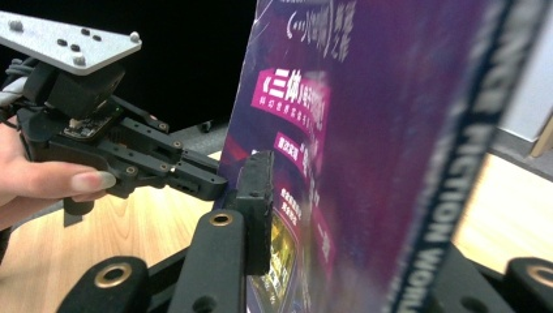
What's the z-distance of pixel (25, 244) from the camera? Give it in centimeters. 32.7 cm.
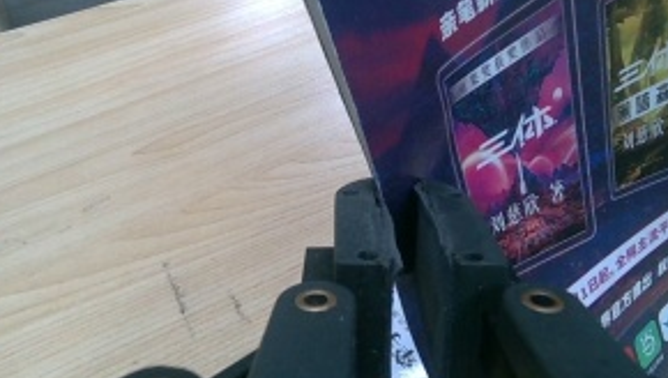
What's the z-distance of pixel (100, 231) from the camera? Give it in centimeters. 24.5 cm.
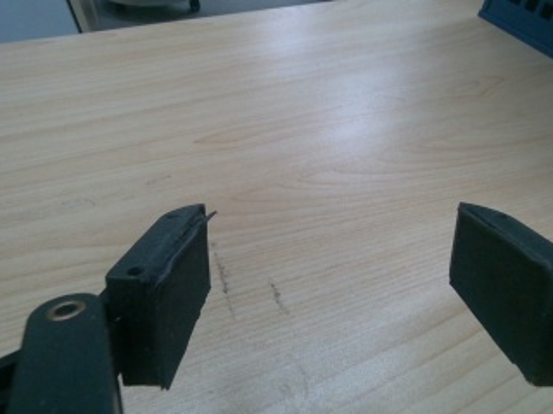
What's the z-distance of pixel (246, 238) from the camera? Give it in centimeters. 19.1 cm.
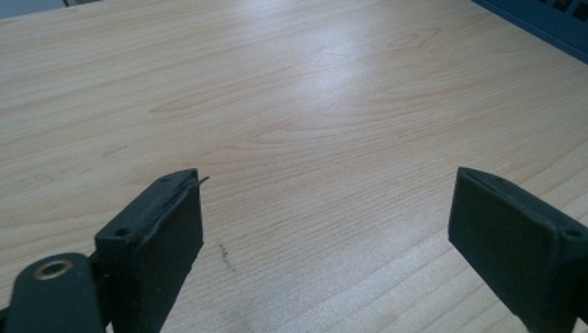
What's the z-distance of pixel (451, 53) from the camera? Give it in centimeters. 27.2 cm.
